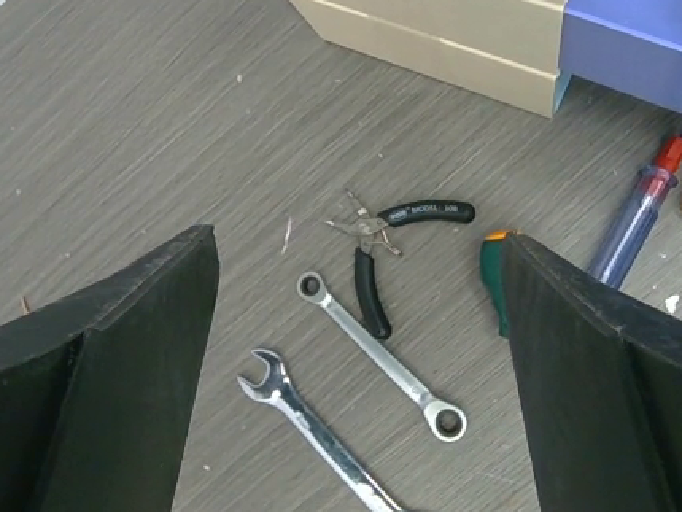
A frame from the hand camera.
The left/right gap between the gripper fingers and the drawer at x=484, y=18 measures 55 mm to the right.
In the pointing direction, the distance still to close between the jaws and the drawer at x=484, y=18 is 151 mm.
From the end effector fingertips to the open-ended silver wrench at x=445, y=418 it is 264 mm.
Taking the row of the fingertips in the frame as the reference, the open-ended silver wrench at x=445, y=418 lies below it.
